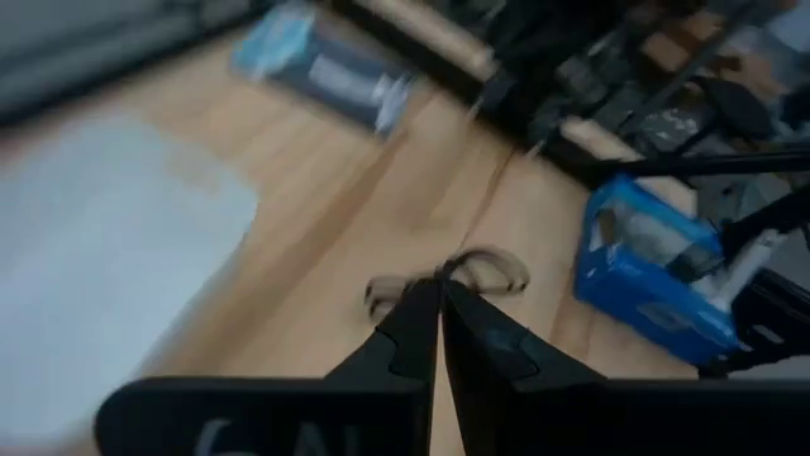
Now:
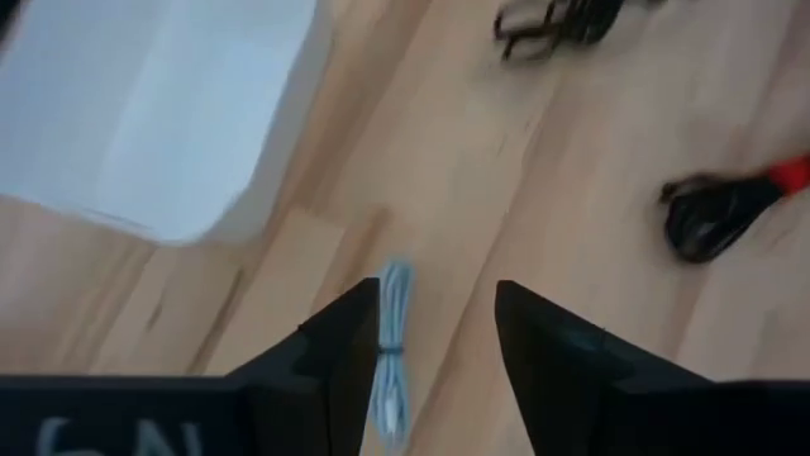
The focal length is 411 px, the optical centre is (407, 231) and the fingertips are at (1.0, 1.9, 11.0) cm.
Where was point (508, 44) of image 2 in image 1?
[373, 304]
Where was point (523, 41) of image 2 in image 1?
[384, 303]
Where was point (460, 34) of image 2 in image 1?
[338, 290]
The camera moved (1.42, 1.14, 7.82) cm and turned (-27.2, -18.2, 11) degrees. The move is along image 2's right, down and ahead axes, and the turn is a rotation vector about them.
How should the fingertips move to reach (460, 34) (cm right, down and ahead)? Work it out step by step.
Match in image 1: (338, 290)
Lens distortion: small
With the camera's turn undone = (338, 290) rotated by (27.2, 18.2, -11) degrees = (465, 88)
Disparity in y = 88 - 34 = 54 px
Pixels from centre = 88 - 231 = -143 px
Depth = (focal length · move down - pixels from centre · move ahead) / disparity = (411 · 1.14 - (-143) · 7.82) / 54 = (468.54 - (-1118.26)) / 54 = 1586.8 / 54 = 29.4 cm
Right of the camera = (x - centre x) · depth / focal length = (460 - 407) · 29.4 / 411 = 3.8 cm
Down from the camera = (y - centre y) · depth / focal length = (34 - 231) · 29.4 / 411 = -14.1 cm
From the fingertips = (right, down, depth) - fingertips = (3.8, -14.1, 29.4) - (1.0, 1.9, 11.0) = (2.8, -16.0, 18.4) cm
If I closed now, would that point be between the fingertips? no
